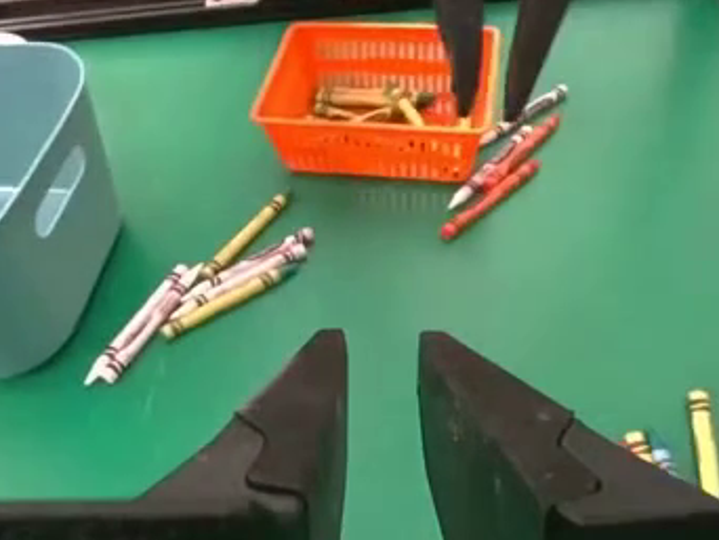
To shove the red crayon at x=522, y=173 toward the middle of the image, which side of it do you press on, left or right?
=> Right.
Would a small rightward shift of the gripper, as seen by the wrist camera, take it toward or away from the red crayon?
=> Toward.
